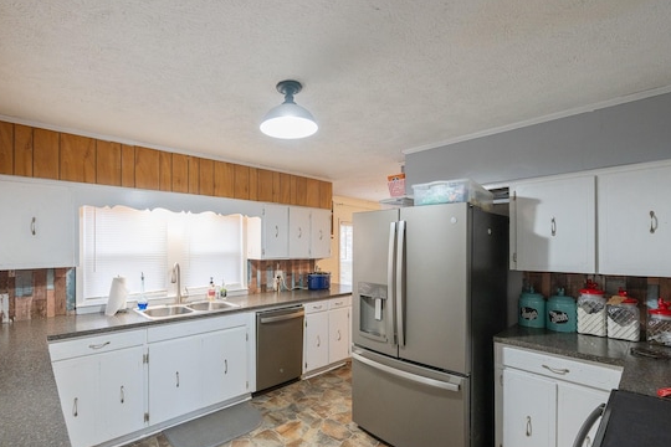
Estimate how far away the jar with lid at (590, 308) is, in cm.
218.2
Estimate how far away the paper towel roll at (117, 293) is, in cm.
277.5
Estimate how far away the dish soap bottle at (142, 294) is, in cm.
310.5
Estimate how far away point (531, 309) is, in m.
2.43
